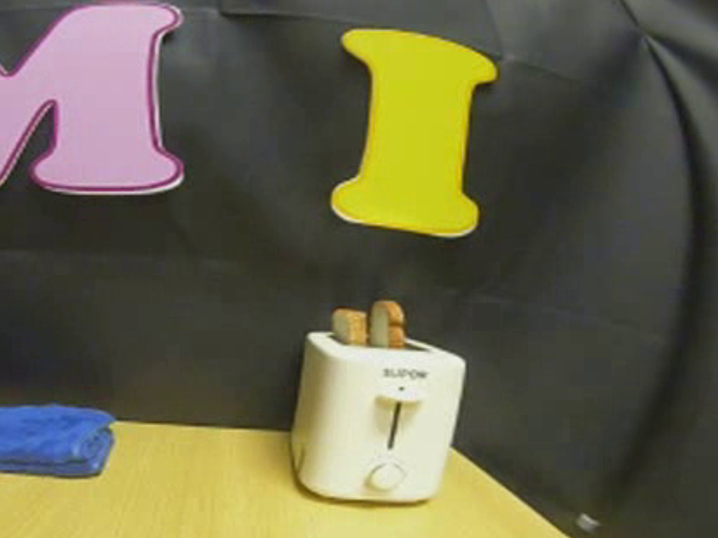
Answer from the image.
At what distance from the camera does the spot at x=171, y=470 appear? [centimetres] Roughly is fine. Maybe 42 cm.
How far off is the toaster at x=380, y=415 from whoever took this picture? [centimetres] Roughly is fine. Depth: 41 cm.
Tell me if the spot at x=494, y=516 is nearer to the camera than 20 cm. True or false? False.
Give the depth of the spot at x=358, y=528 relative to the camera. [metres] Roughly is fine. The spot at x=358, y=528 sits about 0.36 m away.
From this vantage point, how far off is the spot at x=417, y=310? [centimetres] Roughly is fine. About 63 cm from the camera.
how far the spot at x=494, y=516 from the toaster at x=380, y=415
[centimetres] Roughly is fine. It comes to 17 cm.
